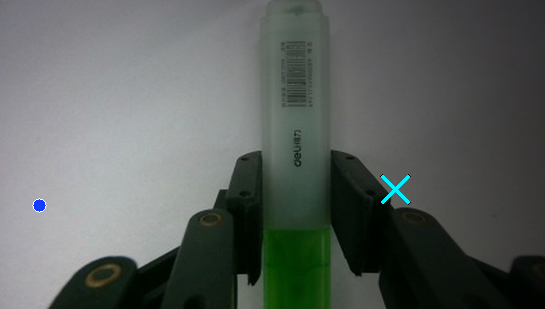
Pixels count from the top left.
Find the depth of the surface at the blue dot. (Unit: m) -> 0.114m from the camera.
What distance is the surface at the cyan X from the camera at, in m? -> About 0.112m.
